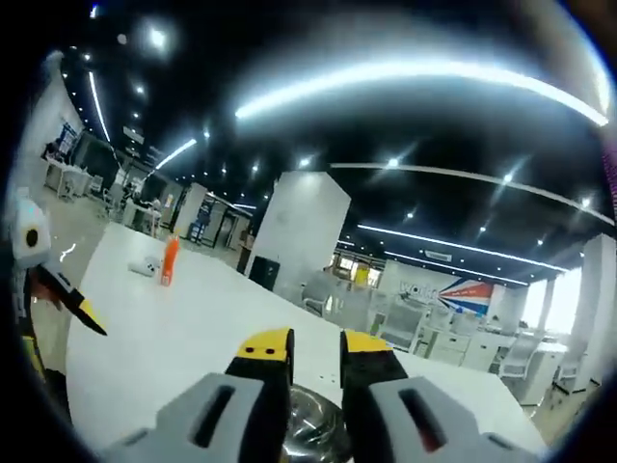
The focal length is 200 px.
The camera is separated from the table near 174,328 by 0.40 metres.
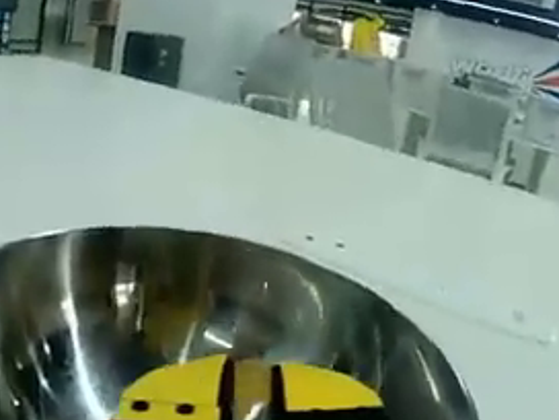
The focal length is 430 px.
The camera is separated from the bowl near 29,336 by 0.16 metres.
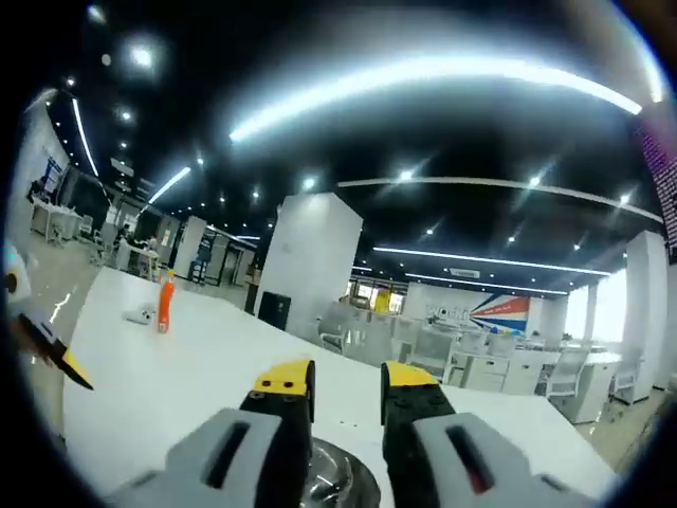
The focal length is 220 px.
The camera is separated from the orange bottle near 165,302 by 0.57 metres.
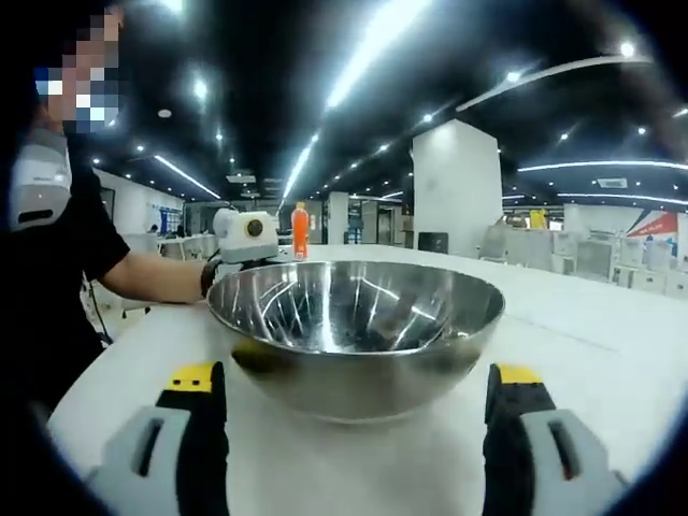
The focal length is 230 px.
The camera is separated from the orange bottle near 300,230 by 0.83 metres.
